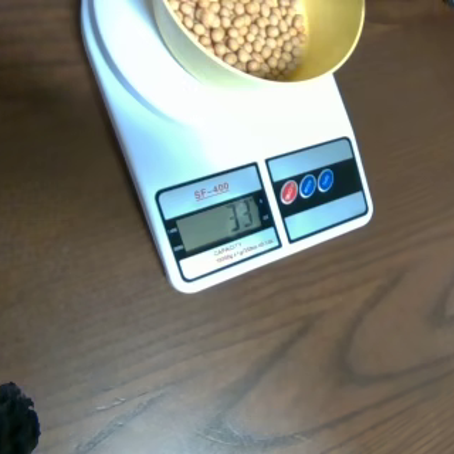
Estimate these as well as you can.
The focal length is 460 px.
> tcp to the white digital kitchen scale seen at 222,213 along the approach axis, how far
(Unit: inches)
7.4
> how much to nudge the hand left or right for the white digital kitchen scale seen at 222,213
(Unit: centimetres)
left: 2.0
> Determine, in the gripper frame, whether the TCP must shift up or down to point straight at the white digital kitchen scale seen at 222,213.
down
